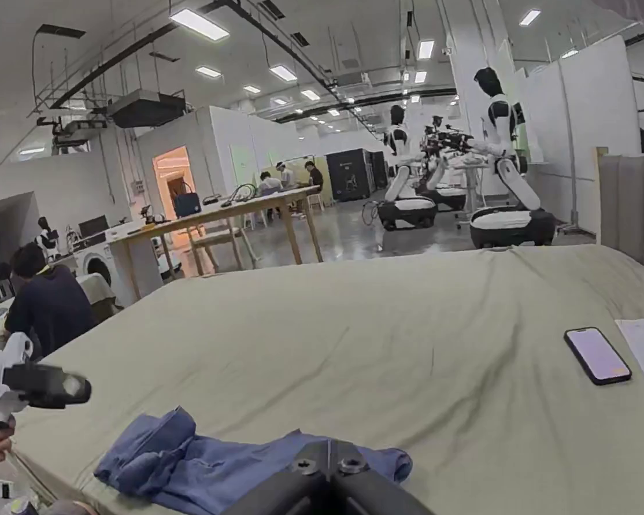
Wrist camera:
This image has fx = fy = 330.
(1) The point at (224, 155) closer than the point at (214, 217)? (yes/no)
Solution: no
(2) How far do you reckon the point at (122, 105) is from the point at (543, 125) (feet)?
Solution: The distance separating the point at (122, 105) and the point at (543, 125) is roughly 23.7 feet.
(3) Measure the straight-line distance from the point at (224, 155) to the point at (189, 339). I need it in feet.
Solution: distance from the point at (224, 155) to the point at (189, 339) is roughly 23.8 feet
(4) What's the camera's distance to the point at (122, 105) (feet)?
Solution: The camera sees the point at (122, 105) at a depth of 18.4 feet.
(5) Could you estimate how far the point at (543, 125) is from the camera (feet)?
Solution: Looking through the camera, the point at (543, 125) is about 9.9 feet away.
(6) Please tell me the depth of the point at (457, 79) as seen from the camera. I need it in feet.
Solution: The scene depth at the point at (457, 79) is 17.0 feet.
(7) Not the pixel distance, the real one: how far is the point at (193, 185) from the point at (214, 217) (feet)?
Solution: The distance separating the point at (193, 185) and the point at (214, 217) is roughly 19.3 feet.
(8) Quick one: depth of the point at (189, 339) (feet)?
Solution: Seen from the camera, the point at (189, 339) lies at a depth of 2.8 feet.
